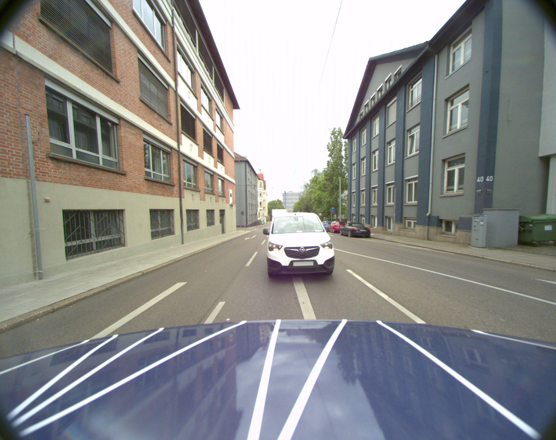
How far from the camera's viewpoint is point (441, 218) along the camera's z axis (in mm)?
12613

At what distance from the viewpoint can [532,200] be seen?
992 cm

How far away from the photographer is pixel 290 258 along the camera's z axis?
462 centimetres

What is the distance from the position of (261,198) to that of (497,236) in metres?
59.3

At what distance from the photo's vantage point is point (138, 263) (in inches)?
306

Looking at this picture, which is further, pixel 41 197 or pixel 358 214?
pixel 358 214

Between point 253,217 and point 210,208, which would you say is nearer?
point 210,208

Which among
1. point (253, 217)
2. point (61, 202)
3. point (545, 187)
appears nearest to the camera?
point (61, 202)

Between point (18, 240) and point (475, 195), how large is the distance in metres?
17.9

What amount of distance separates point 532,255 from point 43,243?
1711 cm

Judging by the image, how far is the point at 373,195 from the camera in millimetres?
22064

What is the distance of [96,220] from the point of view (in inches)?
277

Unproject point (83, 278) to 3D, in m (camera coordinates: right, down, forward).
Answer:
(-5.83, 1.66, 5.81)

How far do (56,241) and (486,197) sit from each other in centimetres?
1747

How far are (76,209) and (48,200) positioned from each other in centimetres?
78

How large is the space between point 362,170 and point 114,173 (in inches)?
973

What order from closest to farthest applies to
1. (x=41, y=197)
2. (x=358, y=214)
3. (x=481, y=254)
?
(x=41, y=197), (x=481, y=254), (x=358, y=214)

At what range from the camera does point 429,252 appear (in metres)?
10.4

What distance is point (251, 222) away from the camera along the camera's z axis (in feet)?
145

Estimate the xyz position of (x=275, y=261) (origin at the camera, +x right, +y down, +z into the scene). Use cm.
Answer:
(-9, 94, 468)

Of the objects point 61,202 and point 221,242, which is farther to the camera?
point 221,242

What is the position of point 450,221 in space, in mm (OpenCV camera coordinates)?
(10596, -46, 12065)

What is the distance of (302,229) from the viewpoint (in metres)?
6.58
